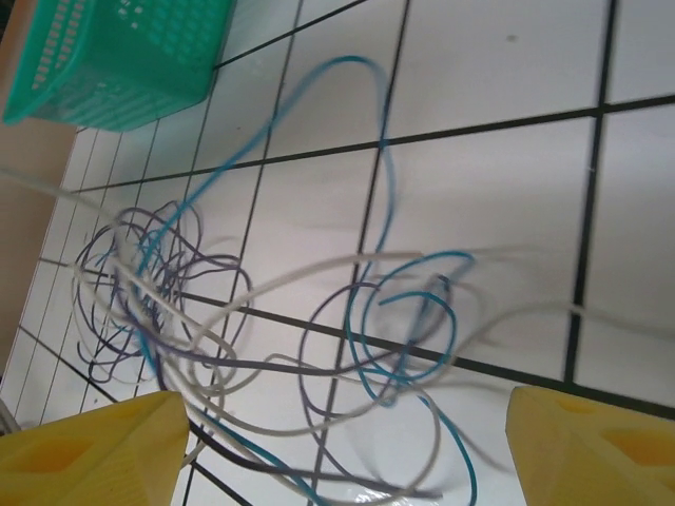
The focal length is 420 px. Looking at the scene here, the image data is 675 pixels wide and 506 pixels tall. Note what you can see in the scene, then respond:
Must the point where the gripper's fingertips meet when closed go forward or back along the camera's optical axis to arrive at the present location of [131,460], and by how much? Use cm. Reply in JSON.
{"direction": "back", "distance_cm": 2.2}

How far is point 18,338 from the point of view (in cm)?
58.9

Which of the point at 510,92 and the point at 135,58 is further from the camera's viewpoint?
the point at 135,58

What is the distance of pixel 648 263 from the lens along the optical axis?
13.1 centimetres

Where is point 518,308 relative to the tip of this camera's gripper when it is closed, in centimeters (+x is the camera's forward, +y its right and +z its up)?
(6.0, 6.5, 1.6)

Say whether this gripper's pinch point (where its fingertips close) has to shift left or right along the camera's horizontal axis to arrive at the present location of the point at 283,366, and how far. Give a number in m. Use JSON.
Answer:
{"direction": "left", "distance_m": 0.032}

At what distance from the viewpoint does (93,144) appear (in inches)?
22.25

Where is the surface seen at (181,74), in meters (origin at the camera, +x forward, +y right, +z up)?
(0.338, -0.127, 0.150)

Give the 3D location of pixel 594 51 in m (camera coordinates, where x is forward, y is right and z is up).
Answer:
(0.156, 0.098, 0.078)

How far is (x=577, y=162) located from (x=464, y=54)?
0.264 ft

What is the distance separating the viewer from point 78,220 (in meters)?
0.529

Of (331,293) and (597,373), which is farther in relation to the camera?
(331,293)

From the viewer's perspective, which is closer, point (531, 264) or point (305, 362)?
point (531, 264)

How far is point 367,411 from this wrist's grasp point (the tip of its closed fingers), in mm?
100

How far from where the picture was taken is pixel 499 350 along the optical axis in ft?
0.507

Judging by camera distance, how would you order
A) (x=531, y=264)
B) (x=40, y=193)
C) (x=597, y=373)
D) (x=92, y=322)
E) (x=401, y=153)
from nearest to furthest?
(x=597, y=373), (x=531, y=264), (x=401, y=153), (x=92, y=322), (x=40, y=193)

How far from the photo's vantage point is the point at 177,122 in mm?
394

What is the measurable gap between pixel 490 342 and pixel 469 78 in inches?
4.69

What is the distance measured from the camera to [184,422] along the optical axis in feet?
0.302

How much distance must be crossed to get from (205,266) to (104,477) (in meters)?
0.248

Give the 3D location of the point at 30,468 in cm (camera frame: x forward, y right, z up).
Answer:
(6.7, -5.0, -3.4)

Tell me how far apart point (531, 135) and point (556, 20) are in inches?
1.98

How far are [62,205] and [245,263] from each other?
47.3 cm

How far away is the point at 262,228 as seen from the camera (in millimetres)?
268

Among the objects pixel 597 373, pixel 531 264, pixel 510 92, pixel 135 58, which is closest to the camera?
pixel 597 373

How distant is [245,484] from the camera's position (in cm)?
22.5

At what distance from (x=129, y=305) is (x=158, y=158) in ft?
0.473
